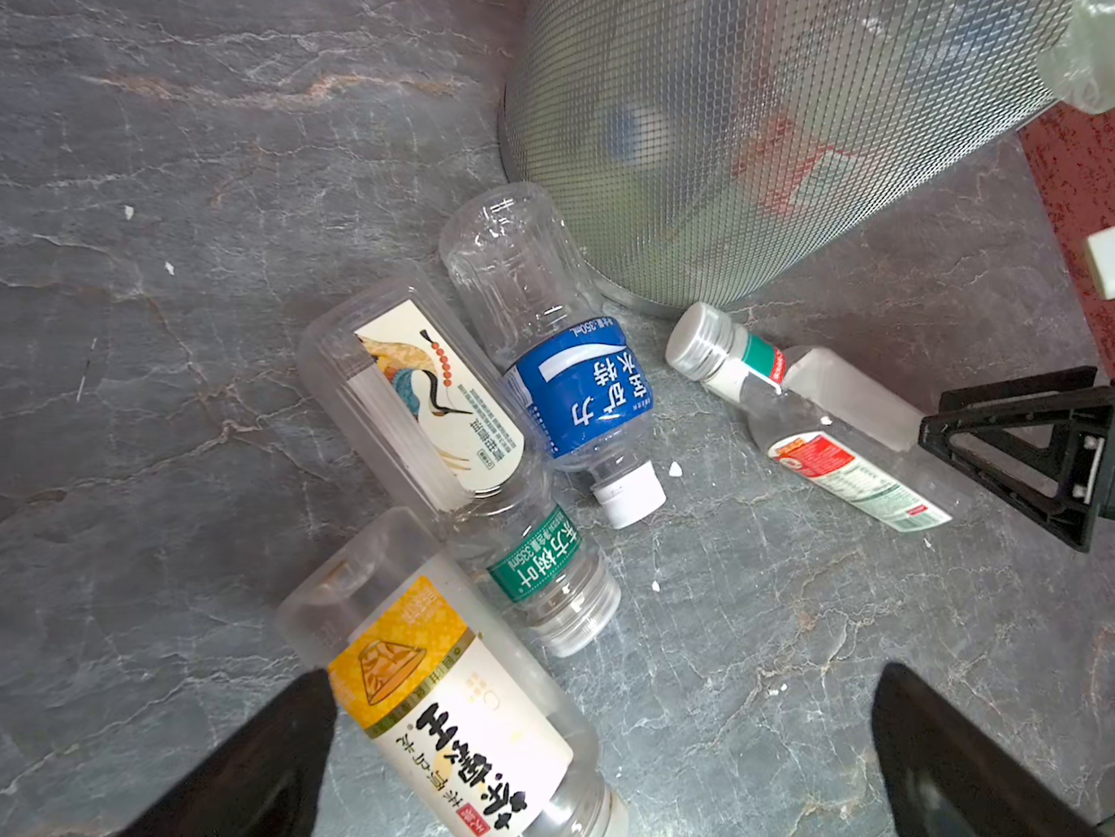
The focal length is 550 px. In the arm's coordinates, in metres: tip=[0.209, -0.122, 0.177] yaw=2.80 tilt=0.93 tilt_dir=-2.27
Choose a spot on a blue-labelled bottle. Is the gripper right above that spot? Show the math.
Blue-labelled bottle: at (514, 262)
Going straight down, the gripper lands at: (456, 665)
Offset right in the image: about 0.012 m
Offset up in the image: about 0.160 m
Image right, in the arm's axes = (cos(yaw), sin(yaw)) = (cos(2.80), sin(2.80)) = (-0.942, 0.335)
Image up, in the arm's axes = (-sin(yaw), cos(yaw)) = (-0.335, -0.942)
Move = offset right * image right + offset up * image up = 0.012 * (-0.942, 0.335) + 0.160 * (-0.335, -0.942) = (-0.065, -0.147) m
Target = tip + move = (0.209, -0.122) + (-0.065, -0.147) = (0.144, -0.269) m
Distance to move = sqrt((-0.065)^2 + (-0.147)^2) = 0.161 m
Lined up (within 0.02 m)? 0.161 >= 0.02, so no
